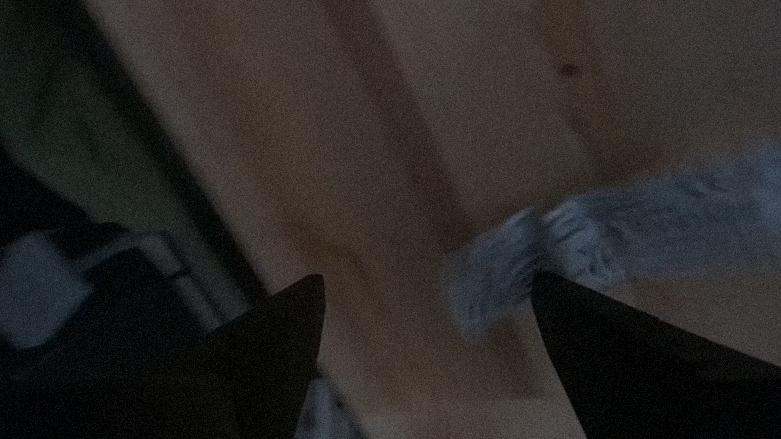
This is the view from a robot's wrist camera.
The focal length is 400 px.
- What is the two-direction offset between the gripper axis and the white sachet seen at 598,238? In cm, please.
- 3.9 cm right and 1.7 cm up should do it.
